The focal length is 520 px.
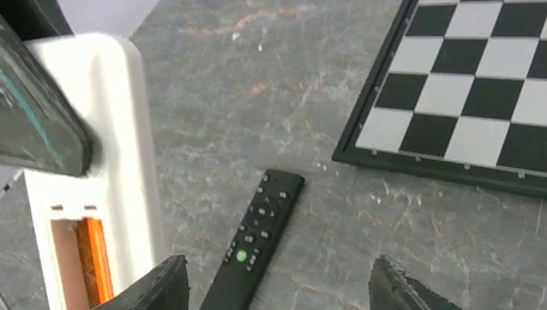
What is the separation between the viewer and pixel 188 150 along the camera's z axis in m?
0.528

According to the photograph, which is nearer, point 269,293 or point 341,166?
point 269,293

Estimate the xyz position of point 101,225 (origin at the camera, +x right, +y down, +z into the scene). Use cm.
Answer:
(-5.8, 2.4, 17.4)

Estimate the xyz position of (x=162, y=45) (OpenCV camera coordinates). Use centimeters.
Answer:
(-13.6, -13.3, 65.7)

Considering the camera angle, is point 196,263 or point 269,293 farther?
point 196,263

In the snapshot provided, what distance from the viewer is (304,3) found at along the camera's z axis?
1.850 feet

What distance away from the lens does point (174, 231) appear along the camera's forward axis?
0.478m

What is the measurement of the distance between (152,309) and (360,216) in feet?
0.989

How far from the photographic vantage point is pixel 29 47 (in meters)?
0.177

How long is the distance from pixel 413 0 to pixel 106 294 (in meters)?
0.377

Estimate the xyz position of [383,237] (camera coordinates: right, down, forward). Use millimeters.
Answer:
(80, 60, 373)

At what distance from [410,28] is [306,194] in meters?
0.162

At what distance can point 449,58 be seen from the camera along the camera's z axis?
15.90 inches

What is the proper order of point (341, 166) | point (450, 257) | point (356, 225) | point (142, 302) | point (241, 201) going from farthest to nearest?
point (241, 201) → point (341, 166) → point (356, 225) → point (450, 257) → point (142, 302)

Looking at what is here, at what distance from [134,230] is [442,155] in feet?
0.823

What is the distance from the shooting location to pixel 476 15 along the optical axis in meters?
0.414

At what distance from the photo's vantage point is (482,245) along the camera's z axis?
335mm

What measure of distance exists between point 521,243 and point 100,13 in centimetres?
63.2

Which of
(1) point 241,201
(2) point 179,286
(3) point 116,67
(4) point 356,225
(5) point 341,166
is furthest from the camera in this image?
(1) point 241,201

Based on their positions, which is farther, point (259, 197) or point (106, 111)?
point (259, 197)

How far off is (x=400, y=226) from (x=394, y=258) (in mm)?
25

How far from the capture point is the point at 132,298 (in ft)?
0.347

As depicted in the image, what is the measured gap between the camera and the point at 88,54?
168mm
